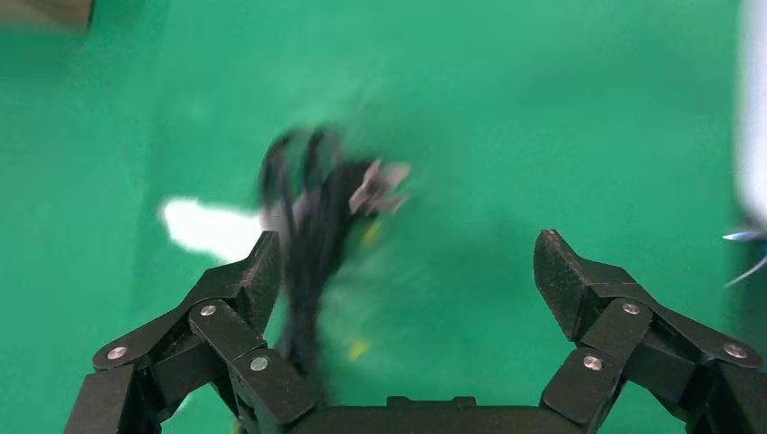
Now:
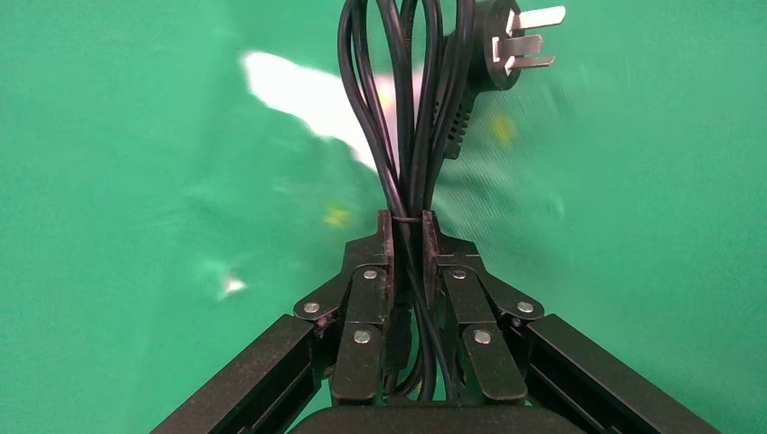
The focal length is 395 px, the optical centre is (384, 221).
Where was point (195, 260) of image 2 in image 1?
hidden
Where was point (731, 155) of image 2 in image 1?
[549, 210]
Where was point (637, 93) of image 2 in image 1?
[468, 172]
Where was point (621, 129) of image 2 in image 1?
[463, 203]
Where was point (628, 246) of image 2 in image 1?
[488, 298]
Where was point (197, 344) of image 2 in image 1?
out of view
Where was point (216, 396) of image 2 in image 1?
on the gripper
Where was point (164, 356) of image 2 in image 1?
out of view
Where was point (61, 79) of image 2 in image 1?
out of view
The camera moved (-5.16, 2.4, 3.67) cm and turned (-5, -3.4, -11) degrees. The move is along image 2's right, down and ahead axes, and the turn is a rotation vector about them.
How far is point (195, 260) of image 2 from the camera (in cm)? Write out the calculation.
Same point in image 1: hidden, so can't triangulate
Depth by eye ≈ 22.7 cm
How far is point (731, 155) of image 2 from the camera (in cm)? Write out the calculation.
Same point in image 1: (549, 210)
Lens distortion: small
Corrected for the turn = (549, 210) rotated by (5, 3.4, 11) degrees = (580, 210)
Disparity in x = 580 − 731 = -151 px
Pixels from centre = 580 − 384 = 196 px
Depth = (focal length × move right − pixels from centre × move ahead) / disparity = (395 × (-5.16) − 196 × 3.67) / (-151) = (-2038.2 − 719.32) / (-151) = -2757.52 / (-151) = 18.3 cm
